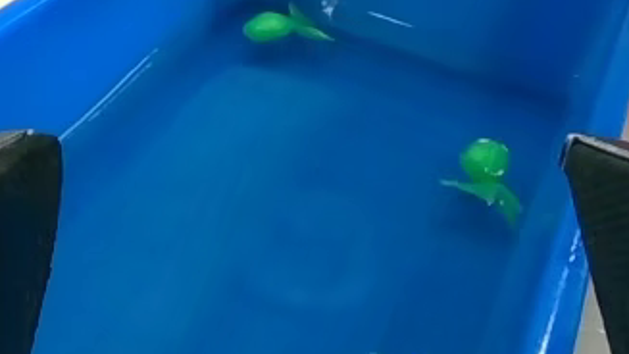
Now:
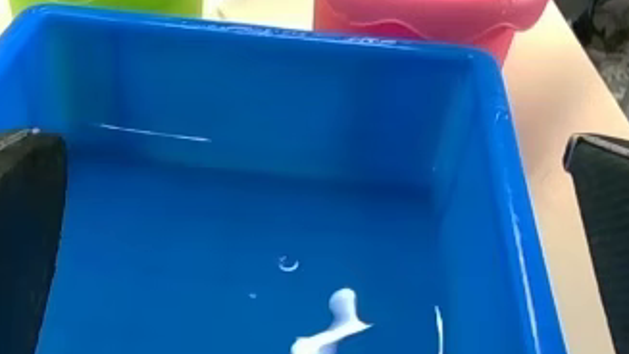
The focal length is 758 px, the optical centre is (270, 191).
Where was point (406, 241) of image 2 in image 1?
[524, 141]
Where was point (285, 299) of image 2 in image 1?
[391, 158]
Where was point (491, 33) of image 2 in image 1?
out of view
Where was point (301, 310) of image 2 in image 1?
[401, 170]
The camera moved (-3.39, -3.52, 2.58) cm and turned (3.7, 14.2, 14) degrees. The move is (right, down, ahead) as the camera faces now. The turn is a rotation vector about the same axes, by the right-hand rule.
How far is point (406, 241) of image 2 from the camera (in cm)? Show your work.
Match in image 1: (524, 141)
Lens distortion: small
Without the rotation = (524, 141) rotated by (-3.7, -14.2, -14) degrees = (316, 156)
Disparity in x = 316 - 406 = -90 px
Pixels from centre = 316 - 270 = 46 px
Depth = (focal length * move right - pixels from centre * move ahead) / disparity = (758 * (-3.39) - 46 * 2.58) / (-90) = (-2569.62 - 118.68) / (-90) = -2688.3 / (-90) = 29.9 cm
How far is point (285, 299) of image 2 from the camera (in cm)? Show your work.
Match in image 1: (391, 158)
Lens distortion: small
Without the rotation = (391, 158) rotated by (-3.7, -14.2, -14) degrees = (198, 202)
Disparity in y = 202 - 299 = -97 px
Pixels from centre = 202 - 191 = 11 px
Depth = (focal length * move down - pixels from centre * move ahead) / disparity = (758 * (-3.52) - 11 * 2.58) / (-97) = (-2668.16 - 28.38) / (-97) = -2696.54 / (-97) = 27.8 cm
